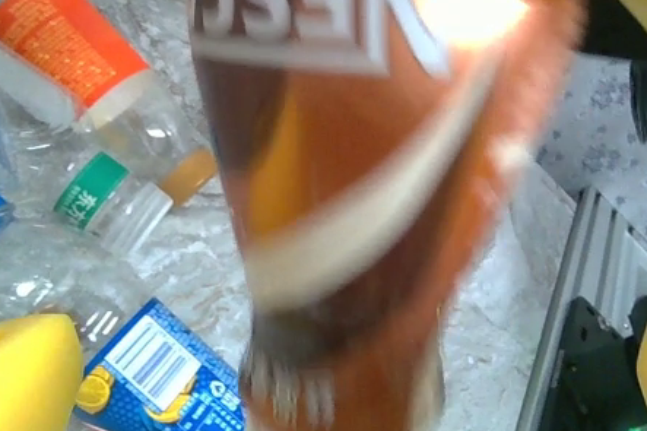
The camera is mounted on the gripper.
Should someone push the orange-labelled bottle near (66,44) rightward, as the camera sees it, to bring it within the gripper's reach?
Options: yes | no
yes
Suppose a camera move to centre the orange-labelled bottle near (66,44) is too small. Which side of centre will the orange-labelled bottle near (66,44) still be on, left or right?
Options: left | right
left
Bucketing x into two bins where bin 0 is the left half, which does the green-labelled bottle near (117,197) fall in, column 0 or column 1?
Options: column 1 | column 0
column 0
